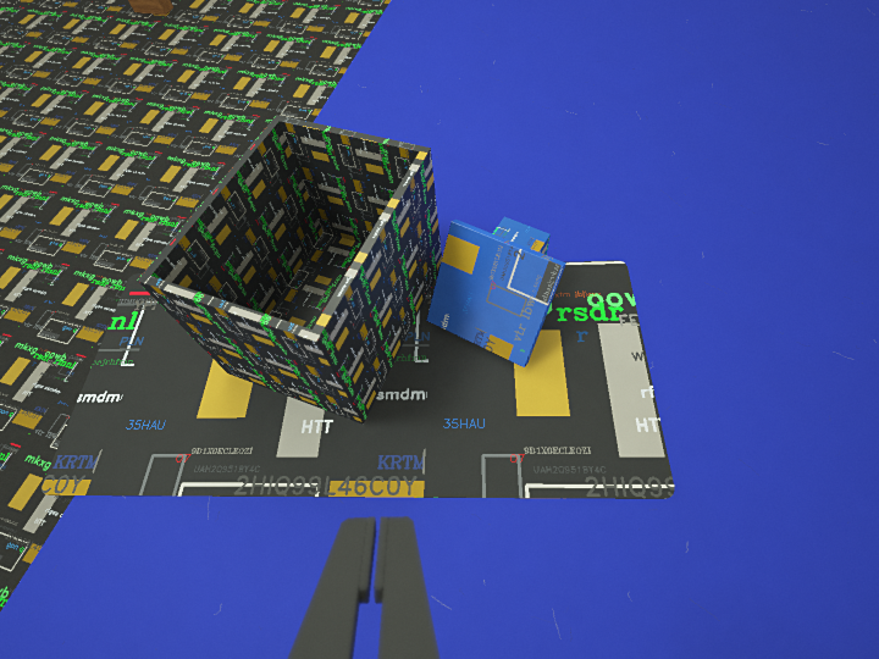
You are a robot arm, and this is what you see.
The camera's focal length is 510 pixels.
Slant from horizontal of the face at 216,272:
90°
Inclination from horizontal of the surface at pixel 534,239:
0°
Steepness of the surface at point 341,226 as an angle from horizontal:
90°
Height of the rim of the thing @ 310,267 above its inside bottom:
14cm
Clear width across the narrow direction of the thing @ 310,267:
13cm
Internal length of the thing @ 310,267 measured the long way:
17cm
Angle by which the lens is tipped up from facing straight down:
31°
